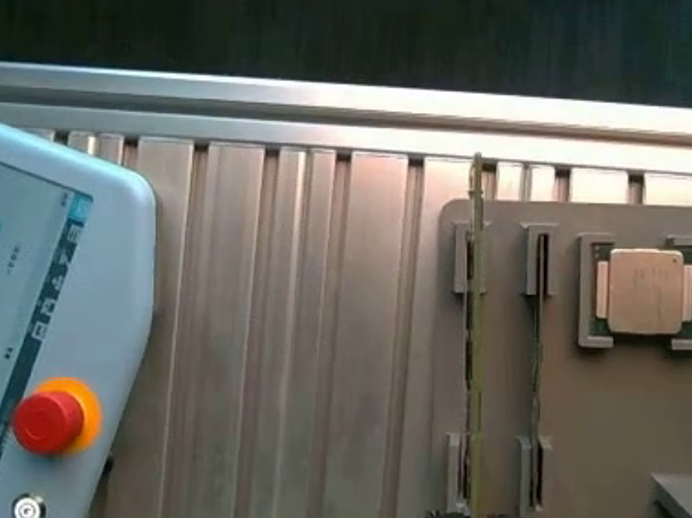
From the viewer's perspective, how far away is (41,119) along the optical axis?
42.5 cm

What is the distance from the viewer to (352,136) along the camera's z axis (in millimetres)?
399

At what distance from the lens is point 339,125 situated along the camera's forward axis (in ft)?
1.319

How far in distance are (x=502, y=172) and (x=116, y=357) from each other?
0.219m

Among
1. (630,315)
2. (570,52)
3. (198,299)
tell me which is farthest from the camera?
(570,52)

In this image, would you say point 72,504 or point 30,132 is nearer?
point 72,504

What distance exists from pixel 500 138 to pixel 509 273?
7.5 cm

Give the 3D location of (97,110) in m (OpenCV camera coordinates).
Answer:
(-0.137, -0.083, 0.420)

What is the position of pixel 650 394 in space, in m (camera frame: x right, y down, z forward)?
(0.159, 0.071, 0.360)

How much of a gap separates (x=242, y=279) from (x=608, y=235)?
19.7 cm

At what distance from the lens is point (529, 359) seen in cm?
37.1

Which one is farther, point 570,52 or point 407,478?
point 570,52

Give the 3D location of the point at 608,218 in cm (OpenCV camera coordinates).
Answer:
(13.9, -2.1, 36.9)

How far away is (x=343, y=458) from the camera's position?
39.1cm

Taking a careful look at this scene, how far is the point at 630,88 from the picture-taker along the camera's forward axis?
3.925 ft

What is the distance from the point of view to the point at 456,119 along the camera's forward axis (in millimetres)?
392

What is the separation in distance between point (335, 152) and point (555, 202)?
0.405ft

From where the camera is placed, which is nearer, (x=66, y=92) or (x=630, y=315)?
(x=630, y=315)

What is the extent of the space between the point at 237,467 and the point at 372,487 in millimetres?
74

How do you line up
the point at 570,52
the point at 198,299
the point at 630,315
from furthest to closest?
the point at 570,52 > the point at 198,299 > the point at 630,315

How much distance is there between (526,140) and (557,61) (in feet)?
3.007

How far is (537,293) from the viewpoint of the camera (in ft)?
1.151

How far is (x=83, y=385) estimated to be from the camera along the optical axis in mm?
371
